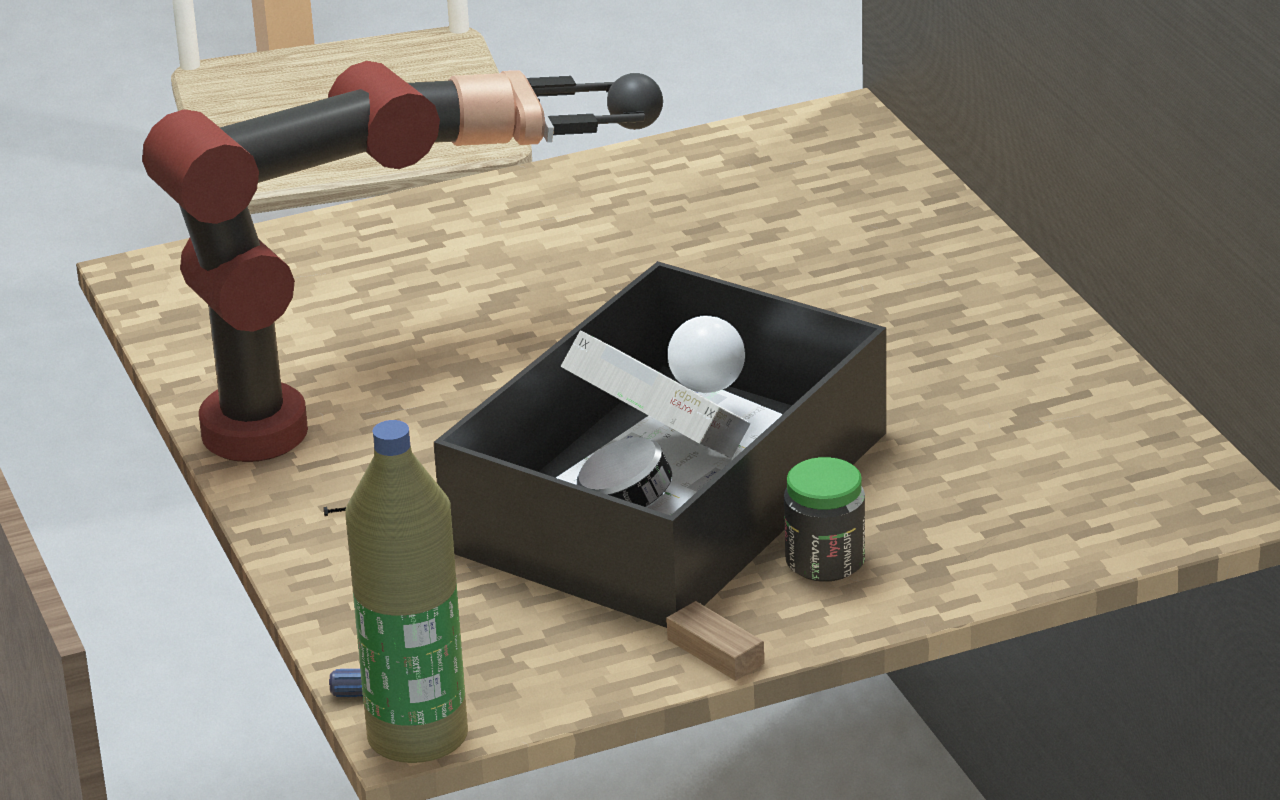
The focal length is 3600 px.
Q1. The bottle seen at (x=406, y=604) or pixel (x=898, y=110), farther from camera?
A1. pixel (x=898, y=110)

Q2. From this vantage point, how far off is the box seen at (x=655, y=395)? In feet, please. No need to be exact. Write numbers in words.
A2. eleven feet

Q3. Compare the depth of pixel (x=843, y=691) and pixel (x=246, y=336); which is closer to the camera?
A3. pixel (x=246, y=336)

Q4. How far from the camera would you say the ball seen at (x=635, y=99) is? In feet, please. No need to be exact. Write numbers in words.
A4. twelve feet

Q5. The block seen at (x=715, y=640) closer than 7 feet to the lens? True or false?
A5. false

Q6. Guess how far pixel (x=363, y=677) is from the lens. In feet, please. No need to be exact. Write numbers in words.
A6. ten feet

